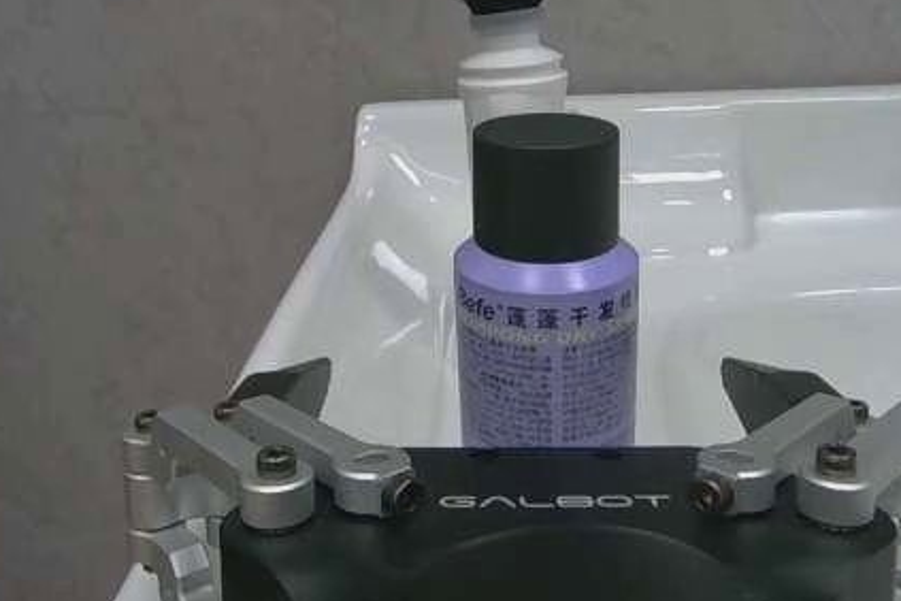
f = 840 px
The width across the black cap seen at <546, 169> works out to 3.2 centimetres.
